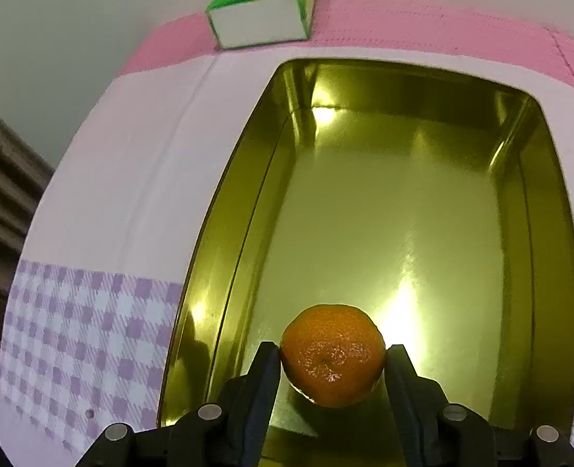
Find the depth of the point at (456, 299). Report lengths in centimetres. 15.4 cm.
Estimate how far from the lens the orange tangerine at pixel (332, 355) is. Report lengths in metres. 0.104 m.
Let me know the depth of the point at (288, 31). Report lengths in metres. 0.283 m.
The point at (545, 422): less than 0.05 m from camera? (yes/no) No.
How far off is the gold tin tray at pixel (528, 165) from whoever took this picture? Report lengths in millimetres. 167 mm.
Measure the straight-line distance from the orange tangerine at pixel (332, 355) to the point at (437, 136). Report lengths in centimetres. 17.5 cm.
